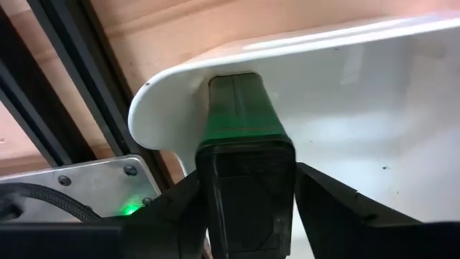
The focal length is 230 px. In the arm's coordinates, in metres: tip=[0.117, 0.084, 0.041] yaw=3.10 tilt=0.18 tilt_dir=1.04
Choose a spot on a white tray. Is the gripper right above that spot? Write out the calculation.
White tray: at (361, 78)
Where the gripper would land: (253, 172)
Error right in the picture ~ 0.063 m
Error up in the picture ~ 0.031 m
Picture right, in the arm's axes = (cos(yaw), sin(yaw)) = (cos(3.10), sin(3.10)) = (-0.999, 0.042)
Picture up, in the arm's axes = (-sin(yaw), cos(yaw)) = (-0.042, -0.999)
Move = error right * picture right + error up * picture up = 0.063 * (-0.999, 0.042) + 0.031 * (-0.042, -0.999) = (-0.064, -0.028) m
Goal = tip + move = (0.117, 0.084) + (-0.064, -0.028) = (0.053, 0.056) m
Distance to move = sqrt((-0.064)**2 + (-0.028)**2) = 0.070 m
Lined up (within 0.02 m)? 0.070 >= 0.02, so no
